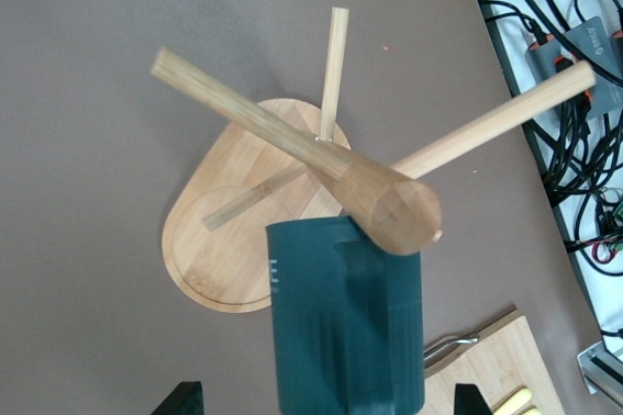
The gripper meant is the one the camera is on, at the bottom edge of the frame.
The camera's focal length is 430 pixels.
1. Project the fingertip-to-dark teal cup seen at (345, 296) vector onto the approach axis: how long is it?
20 mm.
2. How much should the hand move up or down, in its own frame, to line up with the dark teal cup seen at (345, 296)?
40 mm up.
